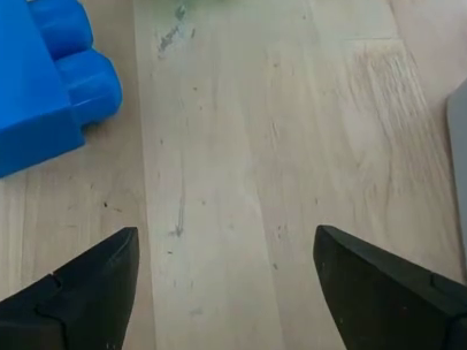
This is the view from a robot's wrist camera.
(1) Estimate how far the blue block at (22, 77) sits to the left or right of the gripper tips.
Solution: For the blue block at (22, 77): 7.0 centimeters left.
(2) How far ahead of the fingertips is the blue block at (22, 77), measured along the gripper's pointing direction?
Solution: About 4.0 centimeters along the axis.
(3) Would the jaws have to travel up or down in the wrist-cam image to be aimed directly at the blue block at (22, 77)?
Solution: Up in the wrist-cam view.
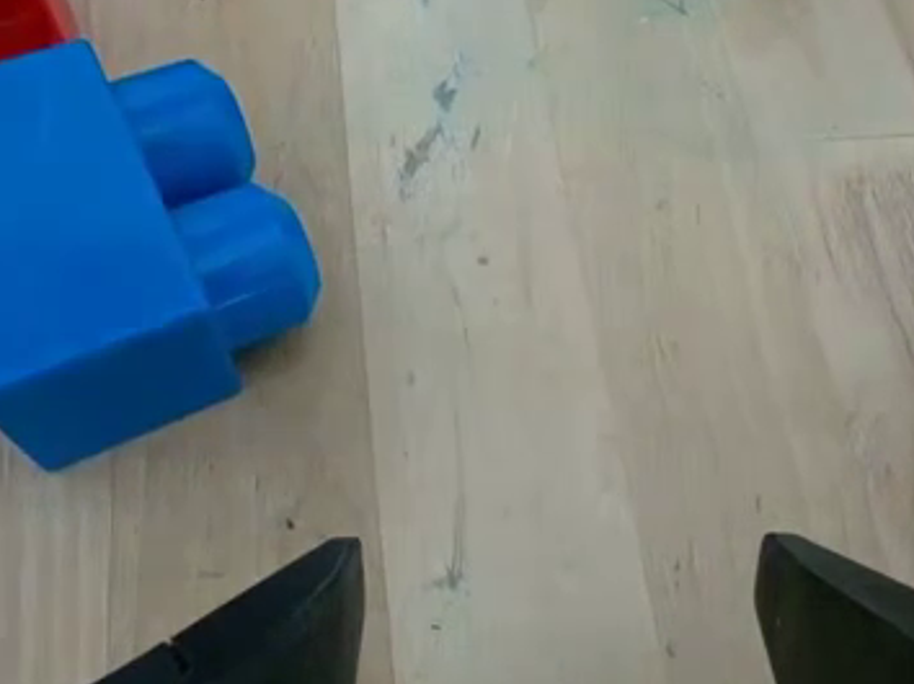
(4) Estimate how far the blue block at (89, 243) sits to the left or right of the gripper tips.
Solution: For the blue block at (89, 243): 7.3 centimeters left.
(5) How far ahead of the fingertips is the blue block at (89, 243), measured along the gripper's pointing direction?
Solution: About 3.9 centimeters along the axis.
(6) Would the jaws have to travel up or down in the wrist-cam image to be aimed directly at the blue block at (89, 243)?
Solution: Up in the wrist-cam view.
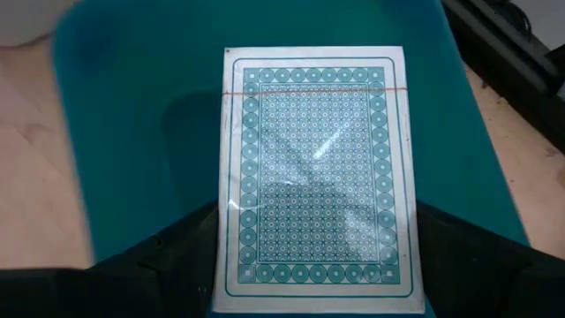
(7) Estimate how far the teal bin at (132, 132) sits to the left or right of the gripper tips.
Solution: For the teal bin at (132, 132): 8.8 centimeters left.
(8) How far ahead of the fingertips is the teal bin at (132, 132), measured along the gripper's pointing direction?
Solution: About 4.6 centimeters along the axis.
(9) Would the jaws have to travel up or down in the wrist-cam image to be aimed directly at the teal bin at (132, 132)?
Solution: Up in the wrist-cam view.
